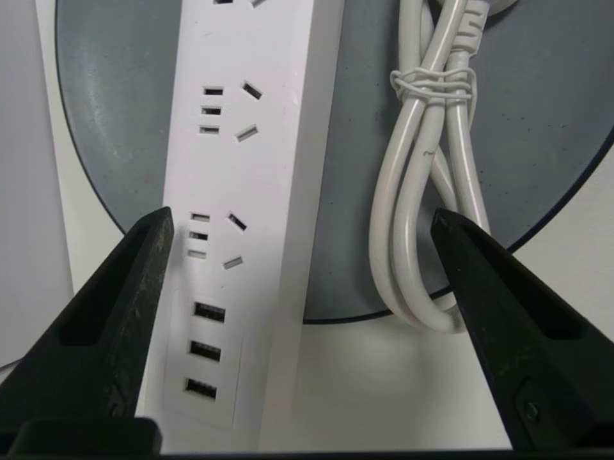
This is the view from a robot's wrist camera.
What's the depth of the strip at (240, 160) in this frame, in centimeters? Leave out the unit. 12.7
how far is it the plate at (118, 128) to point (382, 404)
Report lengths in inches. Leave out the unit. 7.2
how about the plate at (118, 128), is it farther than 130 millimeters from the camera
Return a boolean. True
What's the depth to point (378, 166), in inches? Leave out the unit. 6.7
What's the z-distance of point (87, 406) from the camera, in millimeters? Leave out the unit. 61
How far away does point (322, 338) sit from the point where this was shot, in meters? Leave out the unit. 0.195
